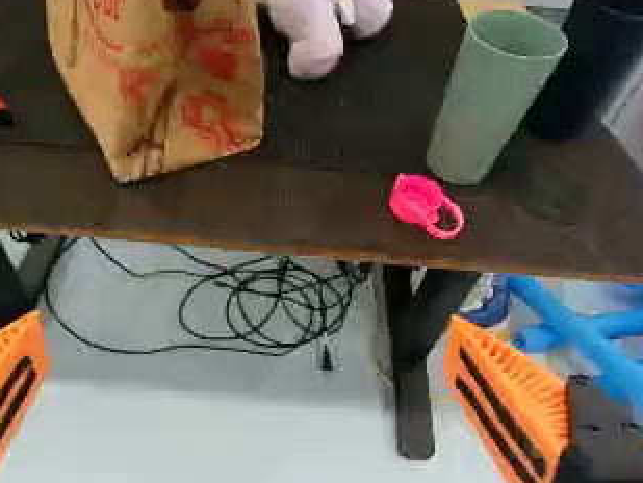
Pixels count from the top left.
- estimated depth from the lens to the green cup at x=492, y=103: 50.2cm
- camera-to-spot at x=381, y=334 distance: 121.3cm
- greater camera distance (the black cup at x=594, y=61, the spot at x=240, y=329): the spot at x=240, y=329
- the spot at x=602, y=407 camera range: 14.1cm
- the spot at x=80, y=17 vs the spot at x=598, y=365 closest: the spot at x=80, y=17
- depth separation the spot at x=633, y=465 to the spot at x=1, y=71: 48.0cm
